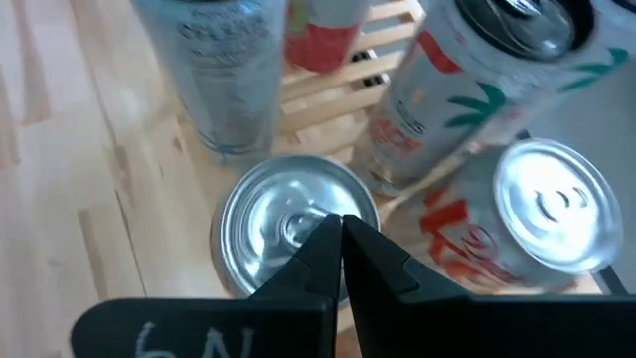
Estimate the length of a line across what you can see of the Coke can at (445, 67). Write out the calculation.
Actual size ~ 4.7 cm
Opposite edges: (419, 30), (484, 122)
Size in pixels = sqrt((484 - 419)**2 + (122 - 30)**2) = 113 px
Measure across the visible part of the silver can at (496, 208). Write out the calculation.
Actual size ~ 5.5 cm
Opposite edges: (472, 160), (535, 287)
Size in pixels = sqrt((535 - 472)**2 + (287 - 160)**2) = 142 px
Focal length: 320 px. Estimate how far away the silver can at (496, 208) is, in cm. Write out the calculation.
Depth = focal length * actual size / size in pixels = 320 * 5.5 / 142 = 12.4 cm
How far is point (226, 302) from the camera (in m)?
0.036
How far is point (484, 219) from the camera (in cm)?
12.4
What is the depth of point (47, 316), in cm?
33.1
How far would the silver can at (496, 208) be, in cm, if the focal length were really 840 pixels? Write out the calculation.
Depth = focal length * actual size / size in pixels = 840 * 5.5 / 142 = 32.5 cm
